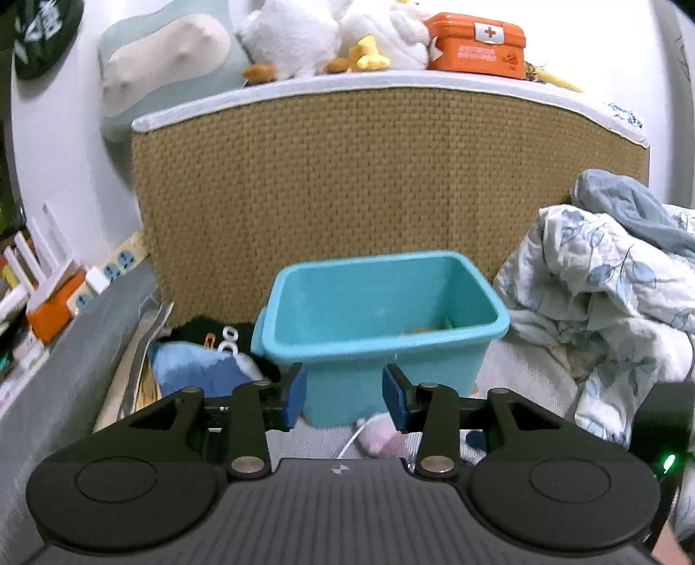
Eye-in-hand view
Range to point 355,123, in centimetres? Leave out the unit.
45

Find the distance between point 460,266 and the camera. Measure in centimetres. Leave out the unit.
42

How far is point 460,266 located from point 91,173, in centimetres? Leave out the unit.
67

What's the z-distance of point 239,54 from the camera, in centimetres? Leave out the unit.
45

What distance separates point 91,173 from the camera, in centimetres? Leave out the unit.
46

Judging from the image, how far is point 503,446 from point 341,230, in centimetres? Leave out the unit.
48

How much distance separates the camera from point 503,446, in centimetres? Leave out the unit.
6

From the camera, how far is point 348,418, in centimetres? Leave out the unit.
38

